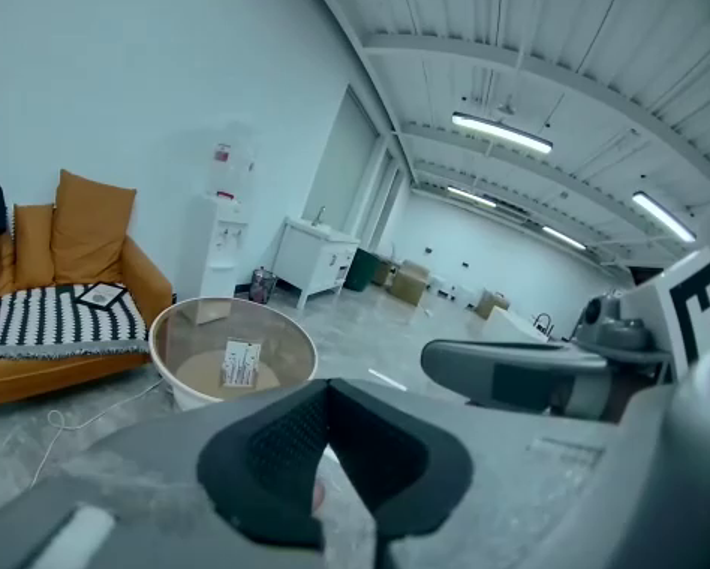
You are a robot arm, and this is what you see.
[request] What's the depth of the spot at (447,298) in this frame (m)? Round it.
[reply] About 5.3 meters.
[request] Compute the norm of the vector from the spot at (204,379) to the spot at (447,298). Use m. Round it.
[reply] About 5.3 meters.
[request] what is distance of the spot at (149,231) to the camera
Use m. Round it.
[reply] About 0.9 meters.
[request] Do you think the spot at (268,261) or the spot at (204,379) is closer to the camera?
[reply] The spot at (204,379).
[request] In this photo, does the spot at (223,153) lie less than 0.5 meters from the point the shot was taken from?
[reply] No.
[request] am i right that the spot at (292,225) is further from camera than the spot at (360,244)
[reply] No.
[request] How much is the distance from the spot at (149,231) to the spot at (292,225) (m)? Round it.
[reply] About 1.2 meters.
